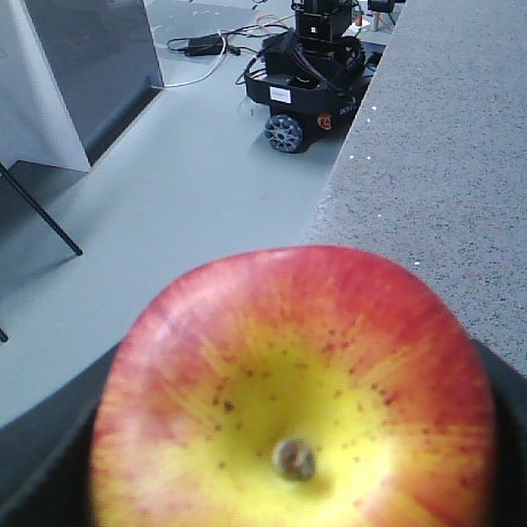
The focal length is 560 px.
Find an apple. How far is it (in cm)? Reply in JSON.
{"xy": [293, 380], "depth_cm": 8.5}
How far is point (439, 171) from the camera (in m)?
0.708
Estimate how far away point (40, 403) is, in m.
0.092
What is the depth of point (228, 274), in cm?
9.5
